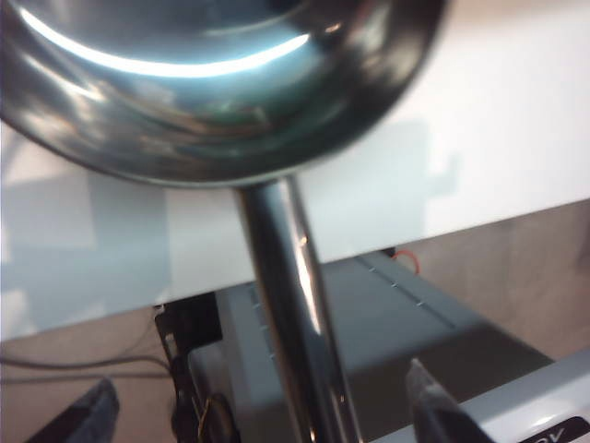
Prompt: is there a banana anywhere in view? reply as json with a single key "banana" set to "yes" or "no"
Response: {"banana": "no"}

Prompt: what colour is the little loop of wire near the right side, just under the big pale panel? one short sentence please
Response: the little loop of wire is reddish orange.

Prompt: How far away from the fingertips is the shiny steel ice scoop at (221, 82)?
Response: 0.099 metres

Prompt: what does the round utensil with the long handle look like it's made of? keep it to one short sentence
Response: it looks like it's made of shiny, polished metal.

